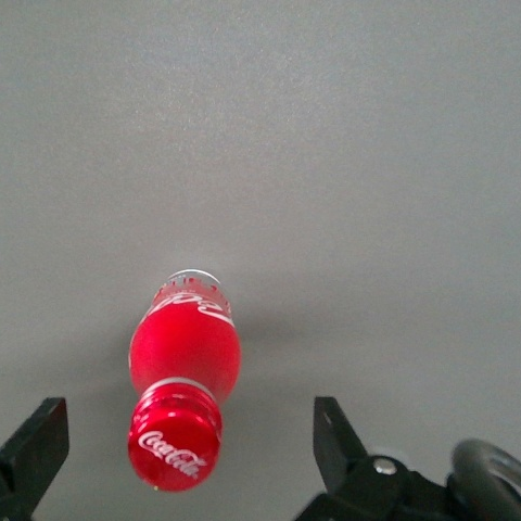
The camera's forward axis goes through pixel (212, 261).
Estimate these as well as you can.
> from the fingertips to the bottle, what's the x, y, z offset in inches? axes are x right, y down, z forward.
(0.0, -0.7, 0.0)
